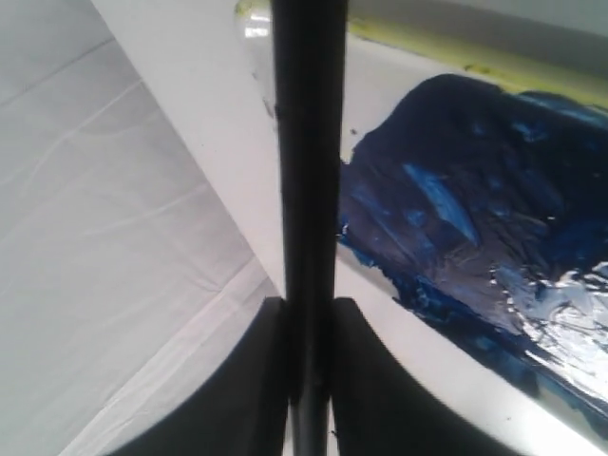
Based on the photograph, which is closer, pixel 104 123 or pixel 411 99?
pixel 411 99

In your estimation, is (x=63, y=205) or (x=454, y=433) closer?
(x=454, y=433)

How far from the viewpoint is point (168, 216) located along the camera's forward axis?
58.7cm

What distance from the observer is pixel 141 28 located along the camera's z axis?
0.357 m

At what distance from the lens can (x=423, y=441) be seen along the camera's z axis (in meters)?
0.062

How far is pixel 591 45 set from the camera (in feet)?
0.367

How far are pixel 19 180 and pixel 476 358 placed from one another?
43.6 cm

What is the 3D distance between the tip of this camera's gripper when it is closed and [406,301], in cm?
18.4

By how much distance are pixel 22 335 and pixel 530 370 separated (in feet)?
1.705

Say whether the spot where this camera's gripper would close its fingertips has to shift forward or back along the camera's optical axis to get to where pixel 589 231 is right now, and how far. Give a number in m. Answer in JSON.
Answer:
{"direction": "forward", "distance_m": 0.028}

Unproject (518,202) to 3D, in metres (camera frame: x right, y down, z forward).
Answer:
(0.075, -0.001, 0.164)

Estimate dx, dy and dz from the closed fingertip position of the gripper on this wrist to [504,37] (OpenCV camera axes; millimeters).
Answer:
(53, -78, 8)

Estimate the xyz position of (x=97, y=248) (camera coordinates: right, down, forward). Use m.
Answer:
(-0.238, 0.048, 0.542)

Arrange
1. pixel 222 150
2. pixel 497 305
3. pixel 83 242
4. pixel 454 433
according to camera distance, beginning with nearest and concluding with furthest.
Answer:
pixel 454 433
pixel 497 305
pixel 222 150
pixel 83 242

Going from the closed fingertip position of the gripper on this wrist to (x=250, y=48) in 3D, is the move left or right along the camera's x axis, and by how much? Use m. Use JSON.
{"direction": "left", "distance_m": 0.026}

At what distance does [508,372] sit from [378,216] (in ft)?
0.351

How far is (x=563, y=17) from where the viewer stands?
0.371 ft

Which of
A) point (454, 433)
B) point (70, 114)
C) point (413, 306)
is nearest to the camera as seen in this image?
point (454, 433)

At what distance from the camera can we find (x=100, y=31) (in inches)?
17.74

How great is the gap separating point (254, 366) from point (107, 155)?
1.558 ft

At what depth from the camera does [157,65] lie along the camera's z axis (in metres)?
0.388

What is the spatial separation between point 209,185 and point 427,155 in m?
0.456

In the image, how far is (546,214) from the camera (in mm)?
157

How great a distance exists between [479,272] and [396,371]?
14.7cm

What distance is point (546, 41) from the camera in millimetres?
120

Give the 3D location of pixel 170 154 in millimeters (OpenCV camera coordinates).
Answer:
(-157, -62, 553)
